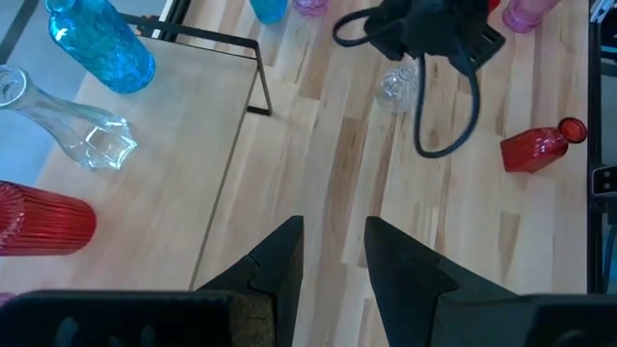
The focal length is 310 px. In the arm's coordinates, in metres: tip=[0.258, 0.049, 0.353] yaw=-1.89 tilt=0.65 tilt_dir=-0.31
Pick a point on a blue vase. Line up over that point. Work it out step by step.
Blue vase: at (91, 32)
Where the gripper would land: (321, 262)
Gap right in the image ≈ -0.211 m
Gap up in the image ≈ 0.196 m
Image right, in the arm's axes = (cos(yaw), sin(yaw)) = (cos(-1.89), sin(-1.89)) = (-0.314, -0.949)
Image up, in the arm's axes = (-sin(yaw), cos(yaw)) = (0.949, -0.314)
Move = gap right * image right + gap up * image up = -0.211 * (-0.314, -0.949) + 0.196 * (0.949, -0.314) = (0.252, 0.139) m
New position = tip + move = (0.258, 0.049) + (0.252, 0.139) = (0.510, 0.188) m
Distance to move = sqrt(0.252^2 + 0.139^2) = 0.288 m
Lined up before moving (within 0.02 m)? 0.288 >= 0.02, so no
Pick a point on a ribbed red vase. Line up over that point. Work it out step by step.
Ribbed red vase: at (48, 221)
Where the gripper would land: (321, 262)
Gap right in the image ≈ -0.238 m
Gap up in the image ≈ 0.029 m
Image right, in the arm's axes = (cos(yaw), sin(yaw)) = (cos(-1.89), sin(-1.89)) = (-0.314, -0.949)
Image up, in the arm's axes = (-sin(yaw), cos(yaw)) = (0.949, -0.314)
Move = gap right * image right + gap up * image up = -0.238 * (-0.314, -0.949) + 0.029 * (0.949, -0.314) = (0.102, 0.217) m
New position = tip + move = (0.258, 0.049) + (0.102, 0.217) = (0.360, 0.266) m
Distance to move = sqrt(0.102^2 + 0.217^2) = 0.240 m
Lined up before moving (within 0.02 m)? 0.240 >= 0.02, so no
